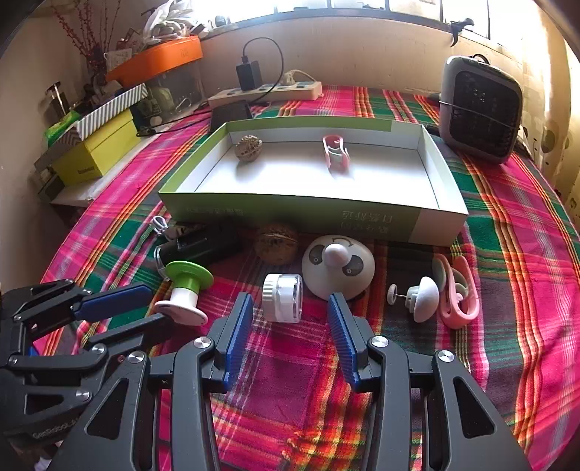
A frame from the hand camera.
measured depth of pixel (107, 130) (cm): 32.1
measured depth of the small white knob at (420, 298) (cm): 10.4
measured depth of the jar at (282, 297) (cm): 11.2
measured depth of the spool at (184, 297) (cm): 11.9
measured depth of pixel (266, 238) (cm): 14.4
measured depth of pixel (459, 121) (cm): 19.8
